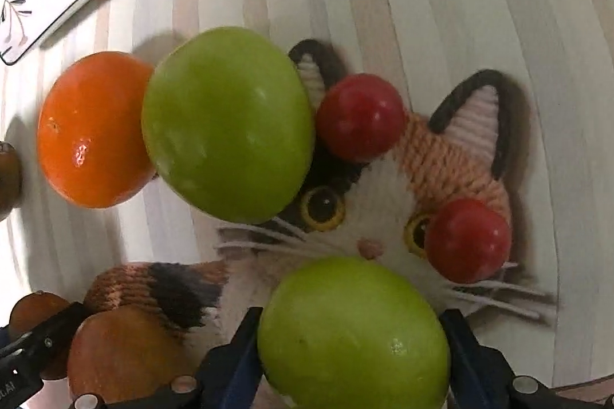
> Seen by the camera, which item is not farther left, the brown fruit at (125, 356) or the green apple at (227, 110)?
the green apple
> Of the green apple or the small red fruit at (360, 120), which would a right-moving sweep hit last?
the small red fruit
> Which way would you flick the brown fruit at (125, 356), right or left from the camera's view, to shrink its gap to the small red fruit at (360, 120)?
right
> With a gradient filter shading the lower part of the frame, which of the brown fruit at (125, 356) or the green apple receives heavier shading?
the brown fruit
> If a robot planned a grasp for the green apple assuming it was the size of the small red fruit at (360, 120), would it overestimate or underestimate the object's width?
underestimate
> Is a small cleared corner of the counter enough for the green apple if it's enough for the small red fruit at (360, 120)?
no
